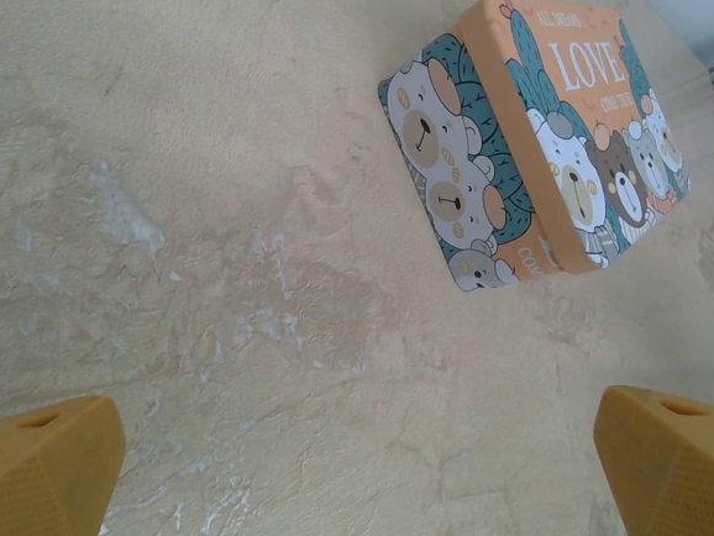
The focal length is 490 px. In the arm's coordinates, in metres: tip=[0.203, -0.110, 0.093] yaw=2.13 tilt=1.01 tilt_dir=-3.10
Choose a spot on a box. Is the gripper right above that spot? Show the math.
Box: at (545, 164)
Going straight down, the gripper lands at: (196, 420)
Error right in the picture ≈ 0.108 m
Error up in the picture ≈ 0.100 m
Picture right, in the arm's axes = (cos(yaw), sin(yaw)) = (cos(2.13), sin(2.13)) = (-0.531, 0.848)
Picture up, in the arm's axes = (-sin(yaw), cos(yaw)) = (-0.848, -0.531)
Move = error right × picture right + error up × picture up = 0.108 × (-0.531, 0.848) + 0.100 × (-0.848, -0.531) = (-0.142, 0.038) m
Target = tip + move = (0.203, -0.110) + (-0.142, 0.038) = (0.061, -0.072) m
Distance to move = √((-0.142)² + 0.038²) = 0.147 m
Lined up (within 0.02 m)? 0.147 ≥ 0.02, so no
